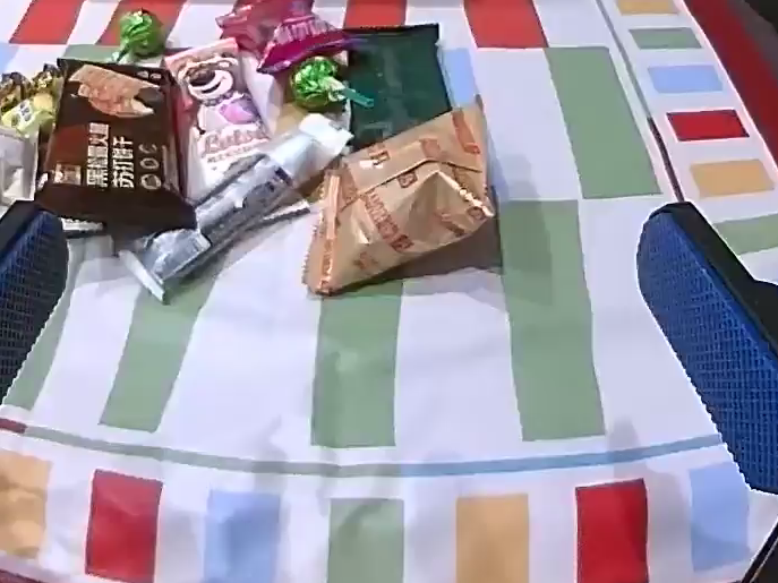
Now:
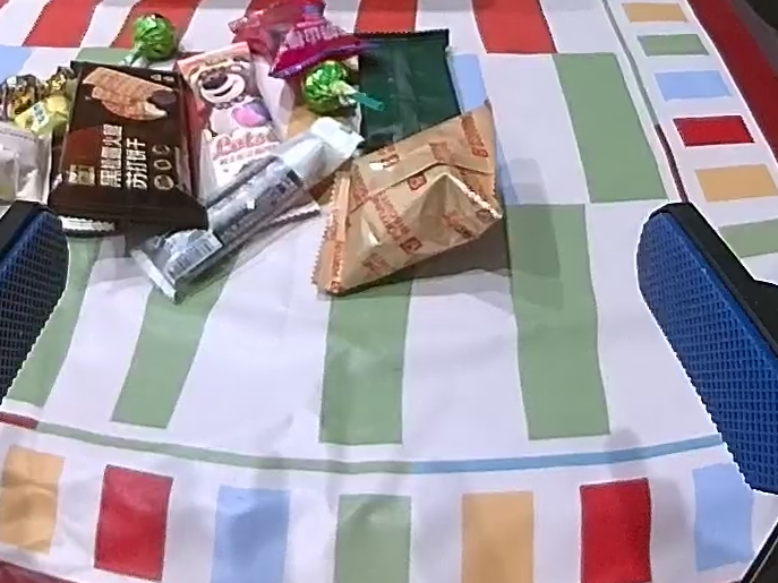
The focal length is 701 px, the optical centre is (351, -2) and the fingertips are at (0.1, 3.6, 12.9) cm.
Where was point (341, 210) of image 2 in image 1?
[331, 208]
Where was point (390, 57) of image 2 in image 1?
[379, 52]
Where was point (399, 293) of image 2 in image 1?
[390, 293]
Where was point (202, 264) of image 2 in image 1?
[190, 264]
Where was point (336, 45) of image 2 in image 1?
[325, 41]
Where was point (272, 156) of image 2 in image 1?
[260, 154]
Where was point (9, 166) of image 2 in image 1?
out of view
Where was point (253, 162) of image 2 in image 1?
[241, 160]
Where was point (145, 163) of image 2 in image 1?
[132, 162]
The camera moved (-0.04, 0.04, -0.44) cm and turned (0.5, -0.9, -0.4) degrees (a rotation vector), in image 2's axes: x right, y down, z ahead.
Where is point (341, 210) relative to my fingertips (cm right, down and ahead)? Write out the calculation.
Same point in image 1: (331, 208)
Lens distortion: small
Corrected for the turn = (331, 208) rotated by (-0.5, 0.9, 0.4) degrees = (340, 215)
Shift in y = 215 - 210 = 5 px, too small to triangulate
Depth ≈ 28.0 cm
Right of the camera ≈ -0.4 cm
Down from the camera ≈ 8.7 cm
Offset = (right, down, depth) - fingertips = (-0.4, 8.7, 28.0) - (0.1, 3.6, 12.9) = (-0.5, 5.1, 15.1) cm
If I closed now, would that point be between the fingertips? no
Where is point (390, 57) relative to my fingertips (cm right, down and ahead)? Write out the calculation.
Same point in image 1: (379, 52)
Lens distortion: small
Corrected for the turn = (379, 52) rotated by (-0.5, 0.9, 0.4) degrees = (390, 58)
Shift in y = 58 - 57 = 1 px, too small to triangulate
Depth ≈ 36.5 cm
Right of the camera = (x - centre x) · depth / focal length = (390 - 351) · 36.5 / 701 = 2.0 cm
Down from the camera = (y - centre y) · depth / focal length = (57 - (-2)) · 36.5 / 701 = 3.1 cm
Offset = (right, down, depth) - fingertips = (2.0, 3.1, 36.5) - (0.1, 3.6, 12.9) = (1.9, -0.5, 23.6) cm
If I closed now, would that point be between the fingertips? no
